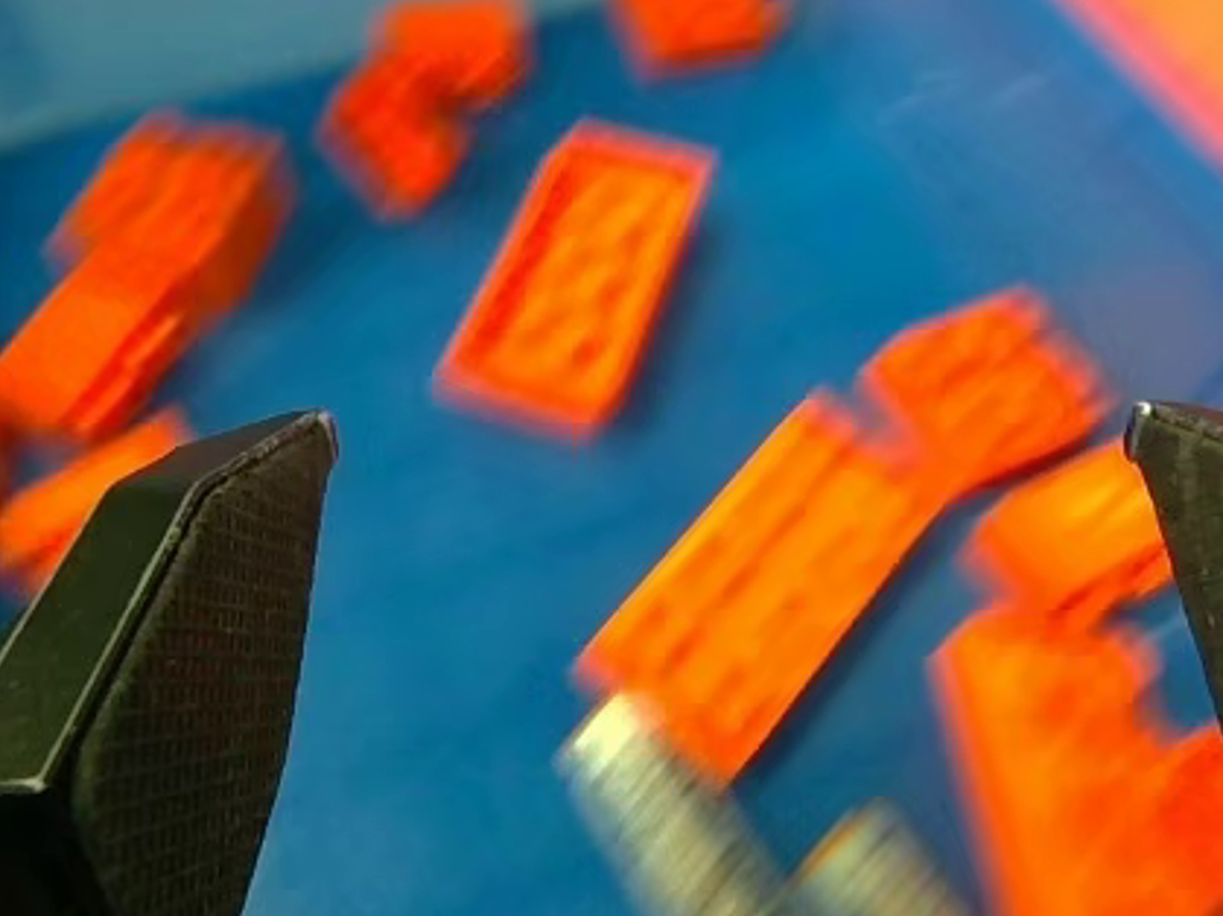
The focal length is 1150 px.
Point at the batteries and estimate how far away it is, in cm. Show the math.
Position in the image: (699, 864)
Edges: (632, 892), (742, 826)
Span in pixels = √((742 − 632)² + (892 − 826)²) = 128 px
True span ≈ 1.9 cm
Distance = focal length × true span / span in pixels = 1150 × 1.9 / 128 = 17.1 cm
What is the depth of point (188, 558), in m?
0.070
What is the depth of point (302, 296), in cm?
23.6
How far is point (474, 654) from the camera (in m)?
0.190
